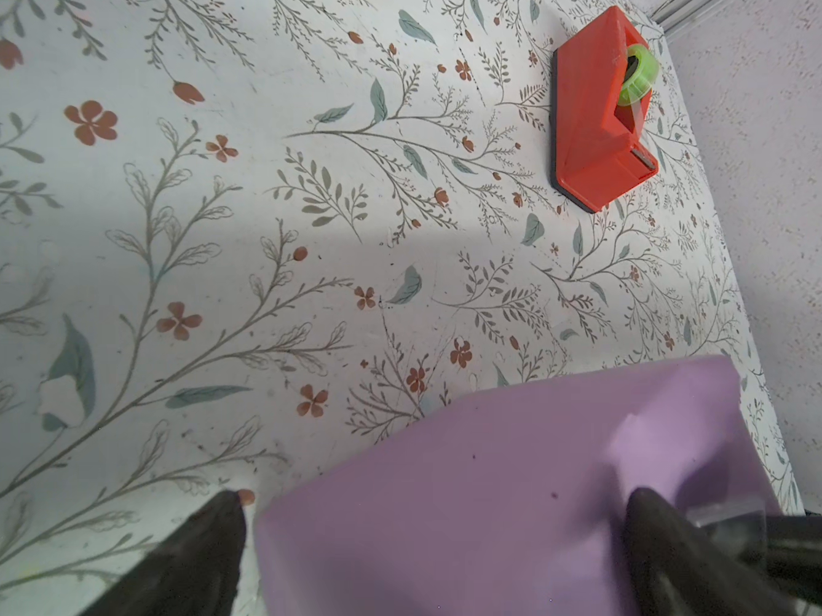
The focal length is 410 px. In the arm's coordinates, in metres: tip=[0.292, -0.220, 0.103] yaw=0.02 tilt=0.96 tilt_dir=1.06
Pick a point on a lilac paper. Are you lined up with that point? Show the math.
Lilac paper: at (454, 540)
Going straight down, the gripper lands at: (434, 515)
Error right in the picture: about -0.002 m
Error up in the picture: about -0.003 m
Picture right, in the arm's axes = (cos(yaw), sin(yaw)) = (cos(0.02), sin(0.02)) = (1.000, 0.020)
Picture up, in the arm's axes = (-sin(yaw), cos(yaw)) = (-0.020, 1.000)
Move = error right * picture right + error up * picture up = -0.002 * (1.000, 0.020) + (-0.003) * (-0.020, 1.000) = (-0.002, -0.003) m
New position = tip + move = (0.292, -0.220) + (-0.002, -0.003) = (0.290, -0.223) m
Length of the move = sqrt((-0.002)^2 + (-0.003)^2) = 0.004 m
Lined up (within 0.02 m)? 0.004 < 0.02, so yes
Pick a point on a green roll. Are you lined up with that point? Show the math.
Green roll: at (642, 69)
Going straight down, the gripper lands at: (434, 515)
Error right in the picture: about 0.235 m
Error up in the picture: about 0.276 m
Picture right, in the arm's axes = (cos(yaw), sin(yaw)) = (cos(0.02), sin(0.02)) = (1.000, 0.020)
Picture up, in the arm's axes = (-sin(yaw), cos(yaw)) = (-0.020, 1.000)
Move = error right * picture right + error up * picture up = 0.235 * (1.000, 0.020) + 0.276 * (-0.020, 1.000) = (0.229, 0.281) m
New position = tip + move = (0.292, -0.220) + (0.229, 0.281) = (0.521, 0.061) m
Length of the move = sqrt(0.229^2 + 0.281^2) = 0.362 m
Lined up (within 0.02 m)? 0.362 >= 0.02, so no
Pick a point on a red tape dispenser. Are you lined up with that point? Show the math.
Red tape dispenser: at (605, 66)
Going straight down, the gripper lands at: (434, 515)
Error right in the picture: about 0.216 m
Error up in the picture: about 0.284 m
Picture right, in the arm's axes = (cos(yaw), sin(yaw)) = (cos(0.02), sin(0.02)) = (1.000, 0.020)
Picture up, in the arm's axes = (-sin(yaw), cos(yaw)) = (-0.020, 1.000)
Move = error right * picture right + error up * picture up = 0.216 * (1.000, 0.020) + 0.284 * (-0.020, 1.000) = (0.210, 0.288) m
New position = tip + move = (0.292, -0.220) + (0.210, 0.288) = (0.502, 0.068) m
Length of the move = sqrt(0.210^2 + 0.288^2) = 0.356 m
Lined up (within 0.02 m)? 0.356 >= 0.02, so no
